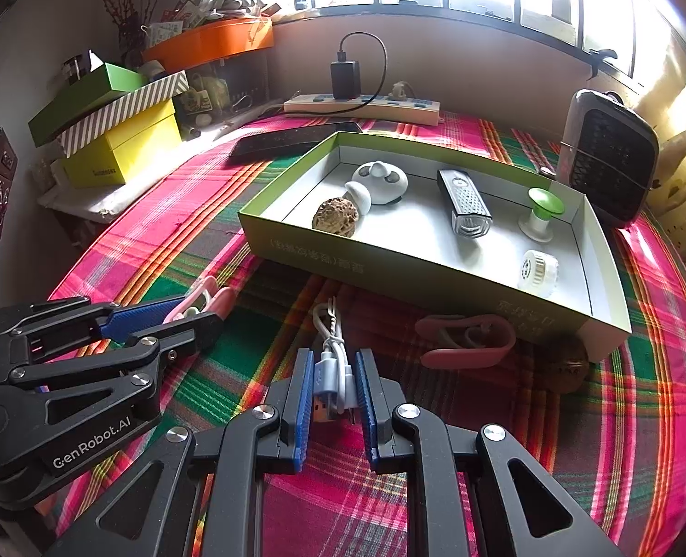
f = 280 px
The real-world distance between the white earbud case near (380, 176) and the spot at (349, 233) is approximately 6.4 cm.
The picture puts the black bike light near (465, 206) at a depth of 17.4 cm.
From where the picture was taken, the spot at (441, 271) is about 12.4 cm away.
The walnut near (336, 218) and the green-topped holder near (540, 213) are 15.5 cm apart.
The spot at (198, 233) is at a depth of 20.9 cm.
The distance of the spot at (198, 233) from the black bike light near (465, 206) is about 20.4 cm.
